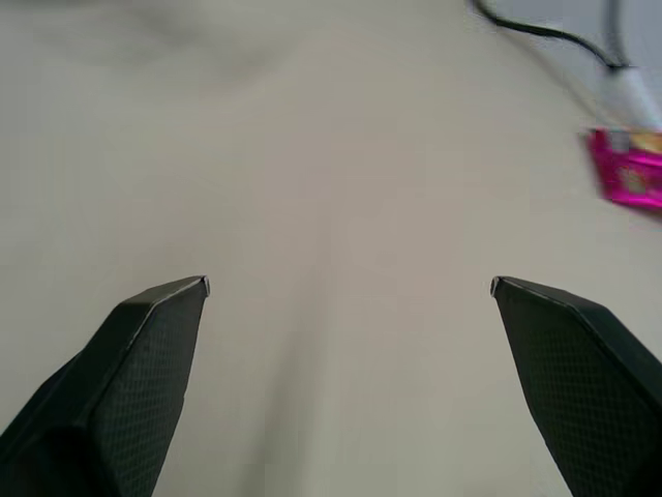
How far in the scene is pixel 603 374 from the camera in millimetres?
62

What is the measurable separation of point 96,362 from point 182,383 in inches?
1.05

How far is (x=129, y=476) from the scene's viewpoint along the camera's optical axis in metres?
0.062

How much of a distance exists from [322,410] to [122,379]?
122 millimetres

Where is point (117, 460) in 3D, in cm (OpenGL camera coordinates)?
(-3.1, -3.2, -5.9)

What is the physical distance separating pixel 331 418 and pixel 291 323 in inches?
1.81

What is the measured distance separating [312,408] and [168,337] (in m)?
0.107

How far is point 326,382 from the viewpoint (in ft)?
0.584

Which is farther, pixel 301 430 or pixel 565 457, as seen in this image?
pixel 301 430

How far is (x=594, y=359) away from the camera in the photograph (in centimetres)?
6.4

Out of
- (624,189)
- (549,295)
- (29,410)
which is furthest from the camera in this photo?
(624,189)

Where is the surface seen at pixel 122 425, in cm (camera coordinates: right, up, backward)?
(-3.1, -2.7, -6.0)

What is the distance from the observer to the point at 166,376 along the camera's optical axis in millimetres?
75

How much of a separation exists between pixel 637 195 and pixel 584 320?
42.9cm

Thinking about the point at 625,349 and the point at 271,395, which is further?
the point at 271,395

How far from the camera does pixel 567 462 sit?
0.231 feet

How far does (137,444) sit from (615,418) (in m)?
0.074

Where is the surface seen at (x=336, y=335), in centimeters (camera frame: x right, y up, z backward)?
(0.2, -4.3, -19.4)

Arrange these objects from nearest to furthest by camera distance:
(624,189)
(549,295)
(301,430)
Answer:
(549,295)
(301,430)
(624,189)

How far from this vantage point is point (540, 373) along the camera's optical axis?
80 mm

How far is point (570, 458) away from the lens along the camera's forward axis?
0.070 metres

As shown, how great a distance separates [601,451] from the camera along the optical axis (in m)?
0.063

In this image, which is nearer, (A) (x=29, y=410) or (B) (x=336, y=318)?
(A) (x=29, y=410)
